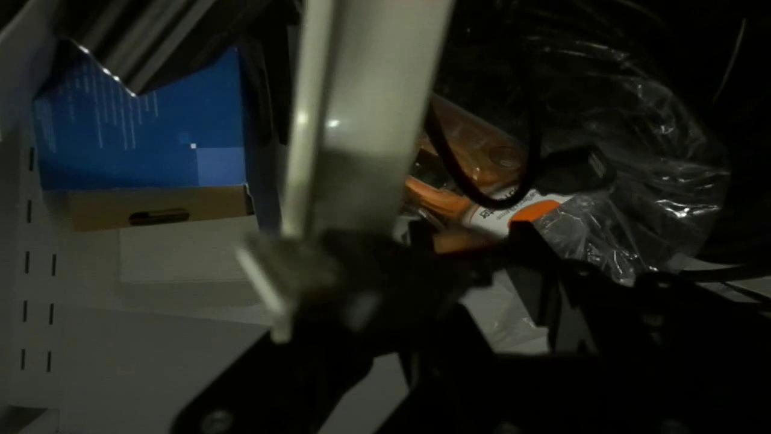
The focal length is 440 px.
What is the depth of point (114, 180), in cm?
24.3
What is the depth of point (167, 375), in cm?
34.7
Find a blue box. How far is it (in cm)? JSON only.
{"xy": [144, 120], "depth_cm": 23.3}
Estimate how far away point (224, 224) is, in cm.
31.1
